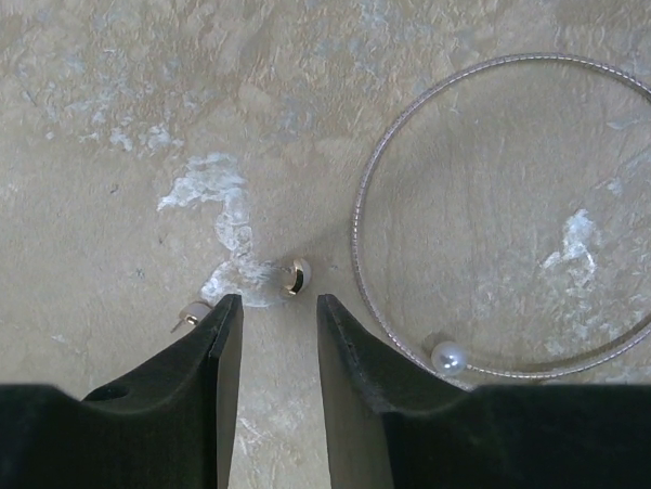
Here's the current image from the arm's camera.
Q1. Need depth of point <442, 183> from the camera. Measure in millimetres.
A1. Approximately 160 mm.

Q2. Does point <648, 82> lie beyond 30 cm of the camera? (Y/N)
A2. N.

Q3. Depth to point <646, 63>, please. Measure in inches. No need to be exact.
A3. Approximately 6 in.

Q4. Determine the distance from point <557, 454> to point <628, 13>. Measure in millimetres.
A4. Approximately 162 mm.

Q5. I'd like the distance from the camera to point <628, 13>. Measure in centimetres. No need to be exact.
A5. Approximately 15 cm.

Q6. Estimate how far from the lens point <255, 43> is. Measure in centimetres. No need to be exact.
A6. Approximately 16 cm.

